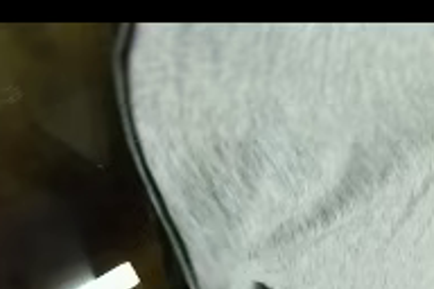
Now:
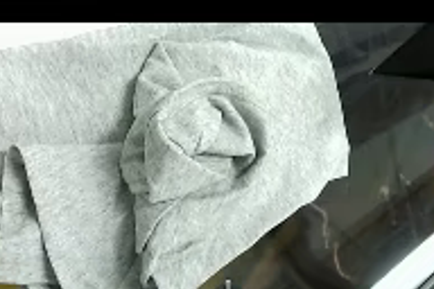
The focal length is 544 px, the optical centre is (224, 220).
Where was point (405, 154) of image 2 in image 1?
out of view
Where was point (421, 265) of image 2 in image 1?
out of view
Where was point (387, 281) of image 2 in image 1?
out of view
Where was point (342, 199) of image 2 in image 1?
out of view
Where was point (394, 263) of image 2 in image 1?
out of view
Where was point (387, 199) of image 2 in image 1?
out of view
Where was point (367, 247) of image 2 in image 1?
out of view
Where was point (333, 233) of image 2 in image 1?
out of view
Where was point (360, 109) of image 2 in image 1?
out of view
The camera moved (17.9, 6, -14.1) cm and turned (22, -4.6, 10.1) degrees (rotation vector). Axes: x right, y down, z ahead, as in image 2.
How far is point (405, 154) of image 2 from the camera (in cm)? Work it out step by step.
In image 1: out of view, so can't triangulate
Depth ~ 60.1 cm
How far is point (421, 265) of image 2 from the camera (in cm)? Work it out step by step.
In image 1: out of view, so can't triangulate
Depth ~ 64.5 cm
